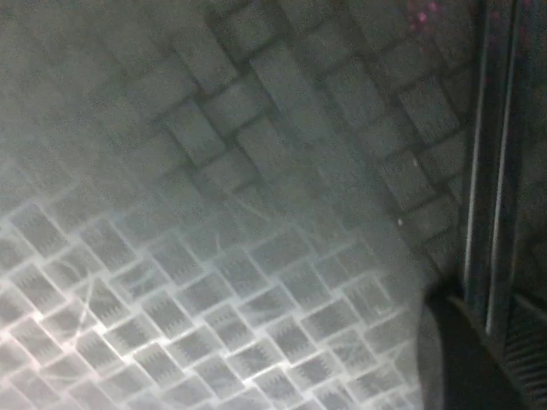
The range from the camera to point (280,228) is 111 mm.
The distance from point (125,31) to point (76,58) is 11 mm.
The range from the camera to point (76,58) is 100 mm.
The scene depth at point (515,291) is 110 mm.
